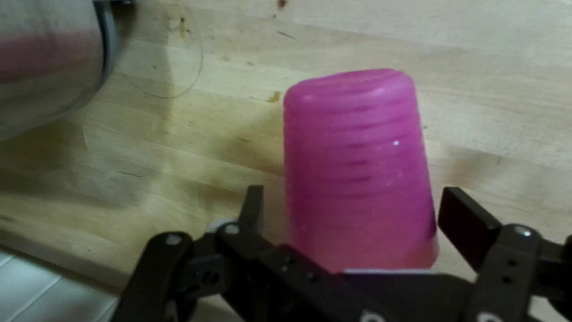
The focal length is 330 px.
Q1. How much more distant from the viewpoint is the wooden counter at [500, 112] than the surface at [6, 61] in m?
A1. 0.055 meters

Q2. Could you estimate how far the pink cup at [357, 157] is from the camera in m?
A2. 0.129 meters

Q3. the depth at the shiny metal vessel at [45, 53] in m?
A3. 0.119 meters

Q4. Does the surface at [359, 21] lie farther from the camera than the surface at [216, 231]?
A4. Yes

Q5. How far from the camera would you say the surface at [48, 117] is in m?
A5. 0.139 meters

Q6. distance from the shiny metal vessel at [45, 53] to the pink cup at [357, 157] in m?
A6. 0.122 meters

